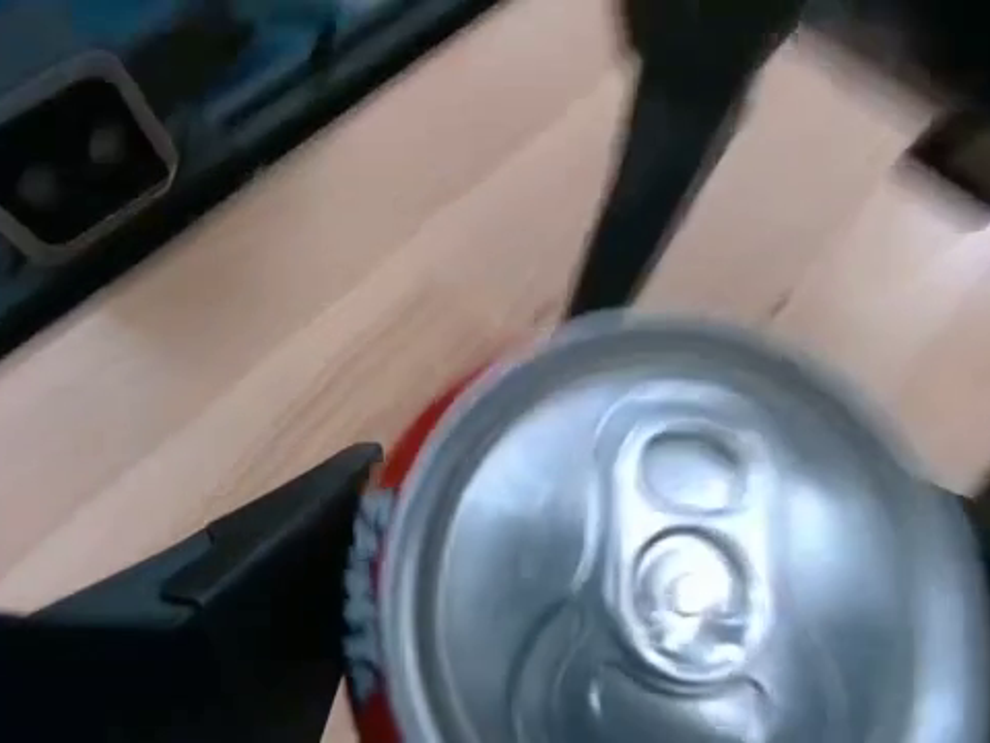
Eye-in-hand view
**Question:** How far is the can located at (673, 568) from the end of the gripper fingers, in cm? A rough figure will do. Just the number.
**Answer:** 4

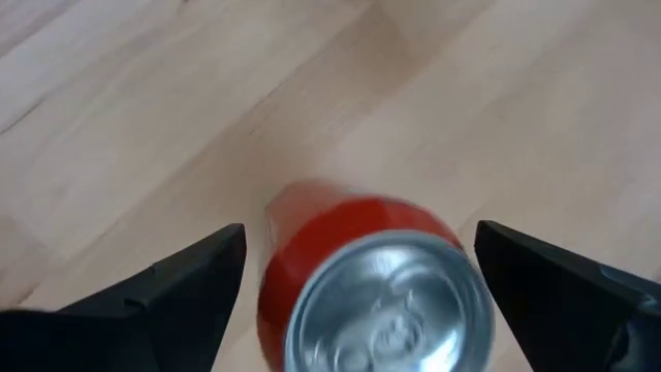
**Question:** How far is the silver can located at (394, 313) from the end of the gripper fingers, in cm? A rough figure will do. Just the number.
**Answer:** 3

